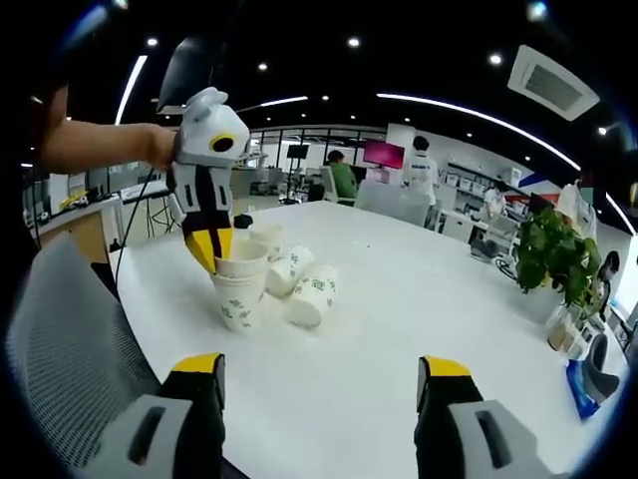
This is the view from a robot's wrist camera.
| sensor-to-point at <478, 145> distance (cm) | 344.8 |
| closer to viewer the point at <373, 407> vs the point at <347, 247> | point at <373, 407> |
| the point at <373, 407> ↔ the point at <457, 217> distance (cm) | 296.0 |
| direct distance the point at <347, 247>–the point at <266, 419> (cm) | 49.8 |
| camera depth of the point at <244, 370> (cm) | 19.7 |
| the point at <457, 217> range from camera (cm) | 240.6 |
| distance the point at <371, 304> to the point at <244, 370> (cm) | 23.5 |
